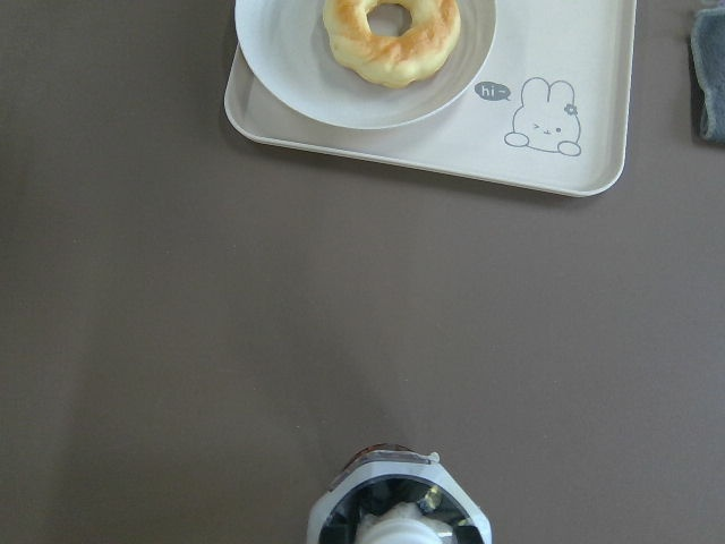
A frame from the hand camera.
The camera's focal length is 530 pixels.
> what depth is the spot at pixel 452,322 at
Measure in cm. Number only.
38.2
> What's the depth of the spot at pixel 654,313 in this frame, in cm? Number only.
38.6
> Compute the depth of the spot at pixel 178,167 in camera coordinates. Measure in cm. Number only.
40.3
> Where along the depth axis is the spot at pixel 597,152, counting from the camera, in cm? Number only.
40.9
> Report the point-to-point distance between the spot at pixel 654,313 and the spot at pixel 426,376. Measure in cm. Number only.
17.5
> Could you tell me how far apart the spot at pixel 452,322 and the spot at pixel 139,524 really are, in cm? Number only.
25.4
